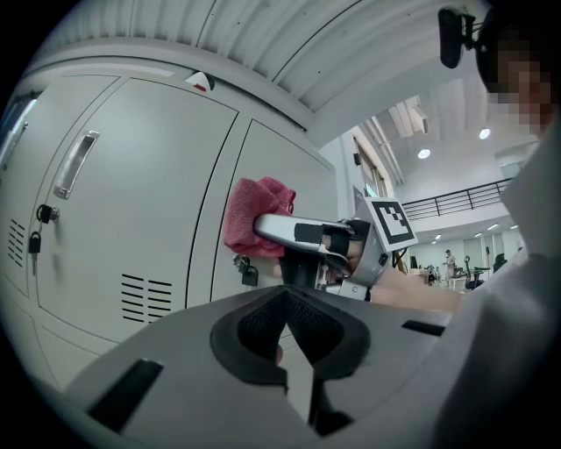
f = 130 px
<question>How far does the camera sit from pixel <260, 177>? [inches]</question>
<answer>Approximately 9.0 in.</answer>
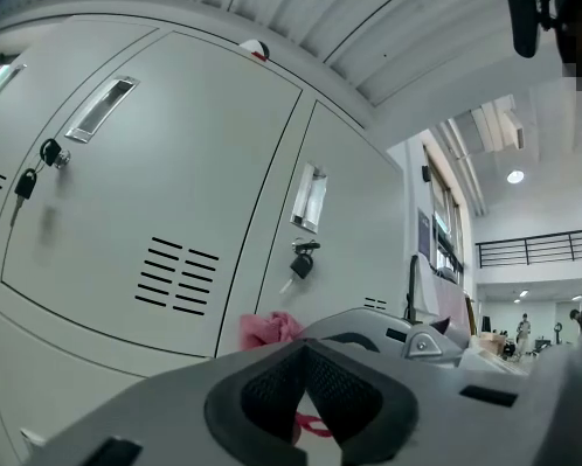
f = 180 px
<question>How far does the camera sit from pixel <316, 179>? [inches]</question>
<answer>Approximately 9.9 in.</answer>
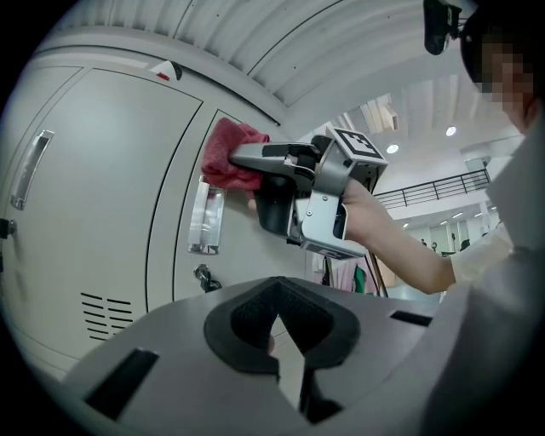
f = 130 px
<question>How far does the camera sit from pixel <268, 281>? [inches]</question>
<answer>Approximately 3.8 in.</answer>
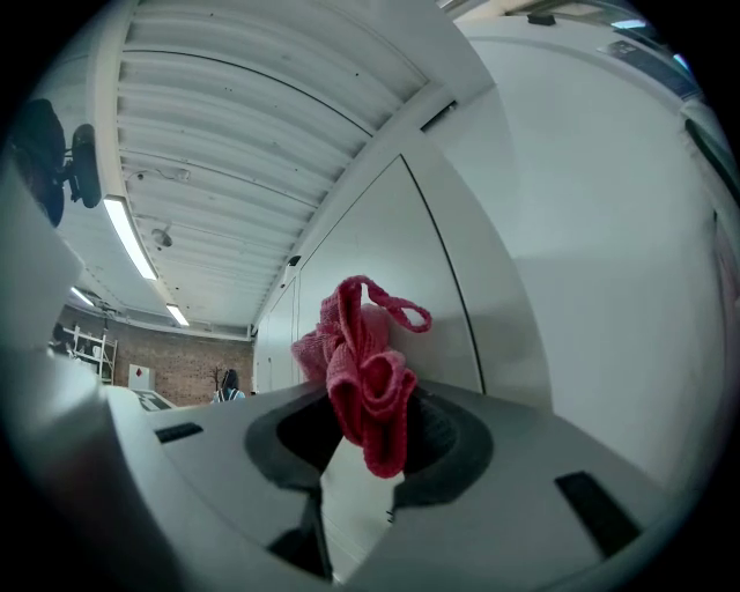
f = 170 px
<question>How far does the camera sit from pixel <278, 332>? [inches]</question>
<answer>Approximately 15.5 in.</answer>
